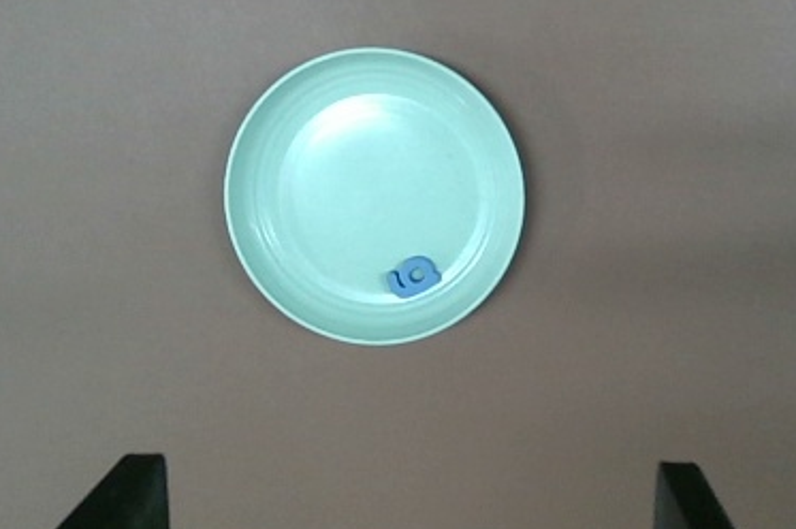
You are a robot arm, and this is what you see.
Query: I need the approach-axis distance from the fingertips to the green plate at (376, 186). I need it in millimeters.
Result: 408mm
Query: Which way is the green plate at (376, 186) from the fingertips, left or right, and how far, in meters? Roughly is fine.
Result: 0.05m to the left
